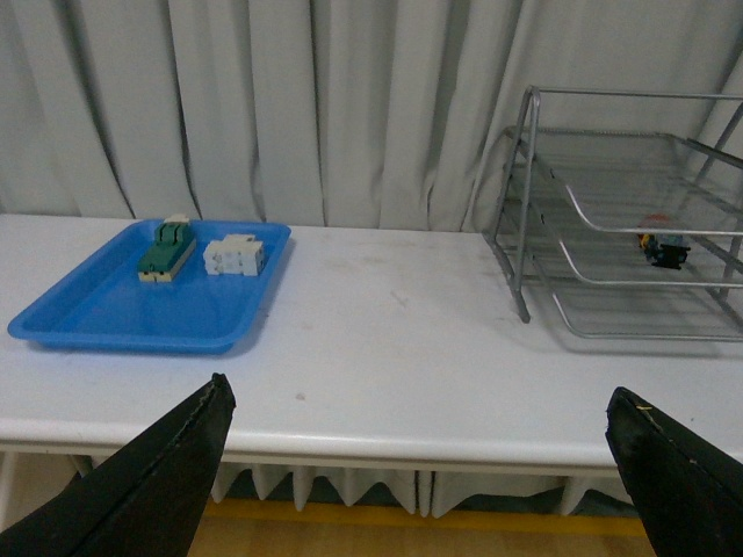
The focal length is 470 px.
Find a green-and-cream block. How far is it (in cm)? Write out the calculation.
Pixel: (166, 251)
Endpoints: (152, 244), (185, 263)
Size in the image = √((185 - 152)² + (263 - 244)²) = 38 px
Physical size ≈ 5.2 cm
Distance from the camera = focal length × physical size / size in the image = 470 × 5.2 / 38 = 64.3 cm
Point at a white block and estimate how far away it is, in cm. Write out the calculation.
Pixel: (235, 257)
Endpoints: (203, 252), (264, 256)
Size in the image = √((264 - 203)² + (256 - 252)²) = 61 px
Physical size ≈ 8.3 cm
Distance from the camera = focal length × physical size / size in the image = 470 × 8.3 / 61 = 64.0 cm
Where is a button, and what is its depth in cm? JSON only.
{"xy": [664, 246], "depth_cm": 67.1}
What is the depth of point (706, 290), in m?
0.659
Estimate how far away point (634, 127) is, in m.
0.642
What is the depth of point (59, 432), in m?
0.415
